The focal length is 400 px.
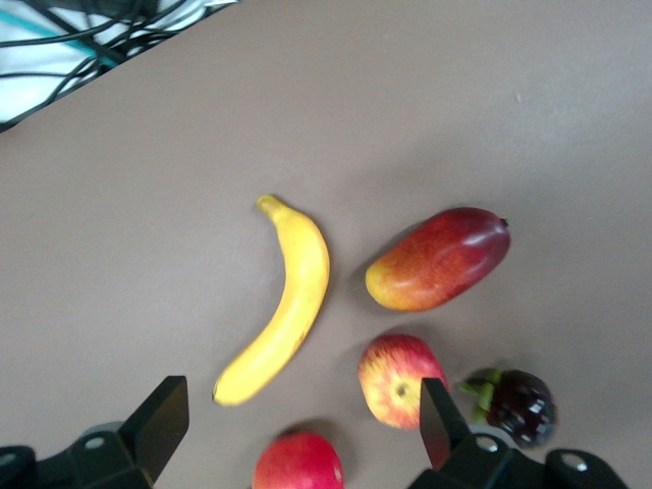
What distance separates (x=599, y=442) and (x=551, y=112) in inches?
11.93

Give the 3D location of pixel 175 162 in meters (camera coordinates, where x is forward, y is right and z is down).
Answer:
(0.364, -0.142, -0.080)

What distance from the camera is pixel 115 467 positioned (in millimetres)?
96

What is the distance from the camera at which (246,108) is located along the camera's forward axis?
35.7 centimetres

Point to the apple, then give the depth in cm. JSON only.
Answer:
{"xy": [398, 379], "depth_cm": 30.3}

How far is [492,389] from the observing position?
0.33 meters

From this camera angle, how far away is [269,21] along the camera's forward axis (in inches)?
13.81

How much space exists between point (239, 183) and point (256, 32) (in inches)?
5.37

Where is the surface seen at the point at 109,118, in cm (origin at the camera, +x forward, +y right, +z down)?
(36.5, -20.5, -12.1)

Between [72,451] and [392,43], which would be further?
[392,43]

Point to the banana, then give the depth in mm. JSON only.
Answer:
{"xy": [284, 302], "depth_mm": 338}

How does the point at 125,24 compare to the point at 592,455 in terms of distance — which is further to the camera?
the point at 125,24

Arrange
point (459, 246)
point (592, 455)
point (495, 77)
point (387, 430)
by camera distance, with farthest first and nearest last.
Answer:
point (387, 430) → point (495, 77) → point (459, 246) → point (592, 455)

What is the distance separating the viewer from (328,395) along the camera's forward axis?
1.219 ft

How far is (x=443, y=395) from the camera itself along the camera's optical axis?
0.435 ft

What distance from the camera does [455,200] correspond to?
35.2 cm

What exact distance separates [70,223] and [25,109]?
0.12 m

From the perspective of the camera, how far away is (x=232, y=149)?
36.0 cm

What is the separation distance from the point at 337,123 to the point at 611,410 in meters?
0.36
